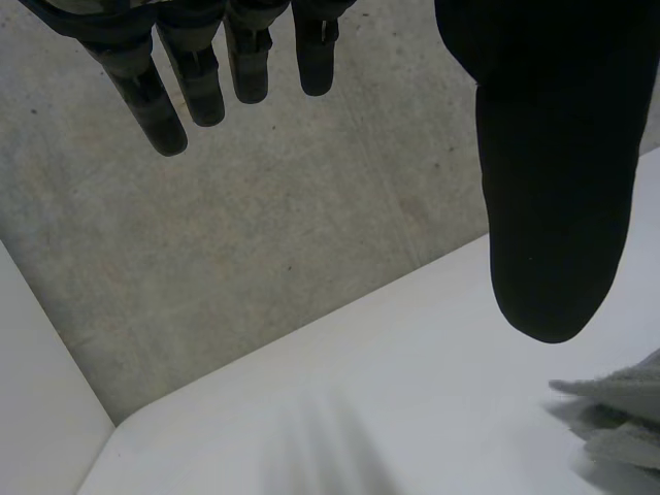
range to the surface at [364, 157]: 68.0 cm
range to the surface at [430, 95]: 69.0 cm
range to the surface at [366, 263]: 70.1 cm
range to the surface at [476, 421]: 30.6 cm
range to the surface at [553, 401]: 29.2 cm
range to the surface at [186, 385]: 66.0 cm
